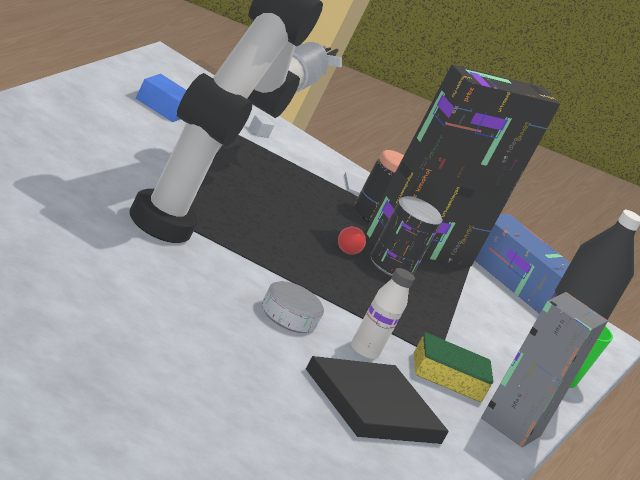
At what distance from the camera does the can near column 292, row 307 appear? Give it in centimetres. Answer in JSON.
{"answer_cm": 311}
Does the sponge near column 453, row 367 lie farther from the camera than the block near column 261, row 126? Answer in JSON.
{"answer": false}
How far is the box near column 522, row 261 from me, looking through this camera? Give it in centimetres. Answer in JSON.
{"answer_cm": 359}
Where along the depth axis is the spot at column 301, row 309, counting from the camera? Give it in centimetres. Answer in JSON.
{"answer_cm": 311}
